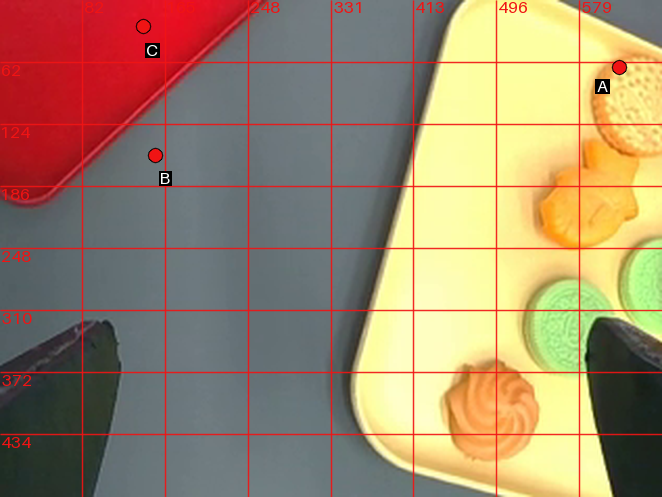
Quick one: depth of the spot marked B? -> around 0.326 meters
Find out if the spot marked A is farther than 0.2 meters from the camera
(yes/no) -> yes
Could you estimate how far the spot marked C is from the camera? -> around 0.330 meters
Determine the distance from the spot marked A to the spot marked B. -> around 0.217 meters
